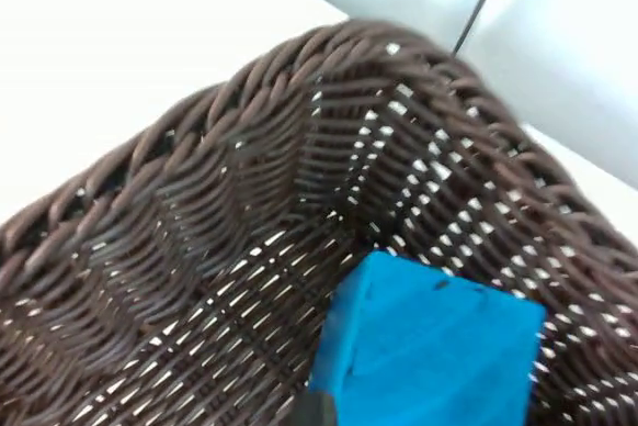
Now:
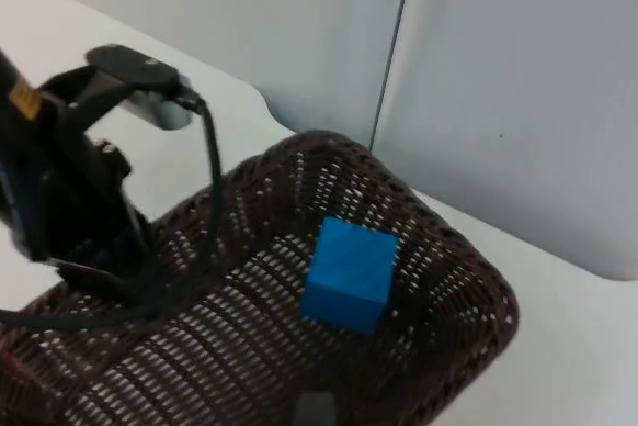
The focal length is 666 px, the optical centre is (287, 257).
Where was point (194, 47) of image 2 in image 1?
out of view
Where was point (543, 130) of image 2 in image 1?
out of view
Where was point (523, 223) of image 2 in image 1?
out of view
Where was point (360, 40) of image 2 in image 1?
out of view
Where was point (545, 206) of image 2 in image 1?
out of view
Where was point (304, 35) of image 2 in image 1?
out of view
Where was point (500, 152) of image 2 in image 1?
out of view
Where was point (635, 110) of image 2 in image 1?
out of view
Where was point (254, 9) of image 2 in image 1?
out of view
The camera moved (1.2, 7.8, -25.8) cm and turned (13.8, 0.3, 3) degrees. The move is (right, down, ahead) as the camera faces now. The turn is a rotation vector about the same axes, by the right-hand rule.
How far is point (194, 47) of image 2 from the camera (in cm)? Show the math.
Same point in image 1: out of view, so can't triangulate
Depth ≈ 69.9 cm
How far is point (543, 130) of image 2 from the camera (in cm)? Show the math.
Same point in image 1: out of view, so can't triangulate
Depth ≈ 53.5 cm
